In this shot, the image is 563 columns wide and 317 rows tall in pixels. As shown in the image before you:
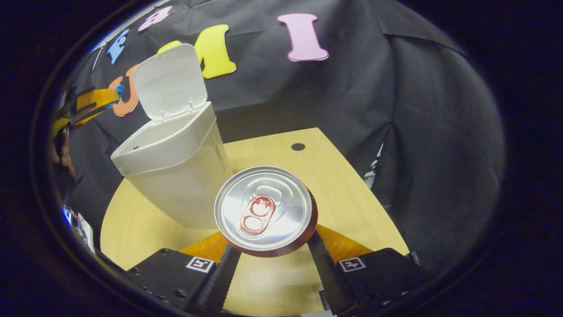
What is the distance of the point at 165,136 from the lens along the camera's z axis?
313 millimetres

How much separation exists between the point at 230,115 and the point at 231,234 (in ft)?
1.982

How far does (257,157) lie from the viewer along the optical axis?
0.569 metres

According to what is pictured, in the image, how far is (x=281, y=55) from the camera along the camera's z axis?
0.456 meters

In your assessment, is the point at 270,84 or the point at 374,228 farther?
the point at 270,84

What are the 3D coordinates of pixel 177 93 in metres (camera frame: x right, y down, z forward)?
(-0.241, -0.173, 0.263)

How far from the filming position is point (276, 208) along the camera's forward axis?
0.292ft

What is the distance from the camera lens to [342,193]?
385 mm

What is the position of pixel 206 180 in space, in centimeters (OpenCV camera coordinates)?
(-12.5, 4.2, 23.1)

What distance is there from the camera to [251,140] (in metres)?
0.680

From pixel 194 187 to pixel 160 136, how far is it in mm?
228

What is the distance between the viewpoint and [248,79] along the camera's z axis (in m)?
0.511

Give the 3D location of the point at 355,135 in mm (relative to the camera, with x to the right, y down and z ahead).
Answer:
(371, -132, 689)

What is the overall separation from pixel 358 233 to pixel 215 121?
17.56 inches

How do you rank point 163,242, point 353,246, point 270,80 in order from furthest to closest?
1. point 270,80
2. point 163,242
3. point 353,246

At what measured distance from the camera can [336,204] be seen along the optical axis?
0.359m

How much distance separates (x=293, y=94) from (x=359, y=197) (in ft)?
1.627

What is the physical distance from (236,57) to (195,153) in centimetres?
50.4

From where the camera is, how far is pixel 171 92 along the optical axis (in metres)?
0.254

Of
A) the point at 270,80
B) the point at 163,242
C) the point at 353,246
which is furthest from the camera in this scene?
the point at 270,80

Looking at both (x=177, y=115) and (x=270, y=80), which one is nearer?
(x=177, y=115)

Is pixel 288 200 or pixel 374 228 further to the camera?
pixel 374 228

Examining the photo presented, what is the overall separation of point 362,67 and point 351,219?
25.84 inches
